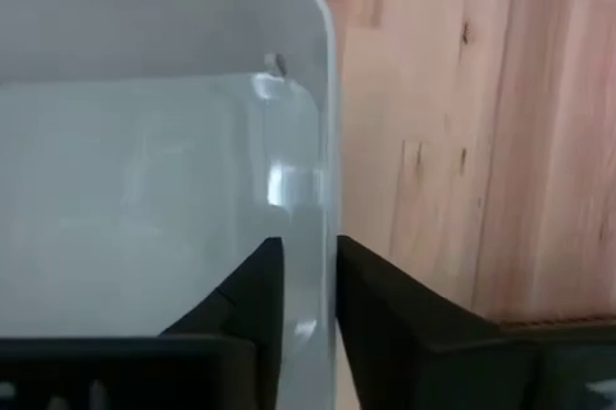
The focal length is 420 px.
**Question:** Say how far the tool tip is from the translucent white rectangular plastic basket at [110, 168]. (in m)
**Answer:** The gap between the jaw tips and the translucent white rectangular plastic basket at [110, 168] is about 0.154 meters.

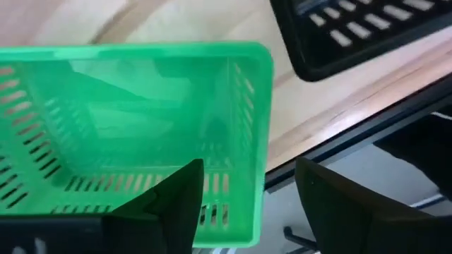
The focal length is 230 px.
**Question:** Say how far the tool tip is from the green basket at [134, 134]. (in m)
**Answer:** The gap between the jaw tips and the green basket at [134, 134] is about 0.094 meters.

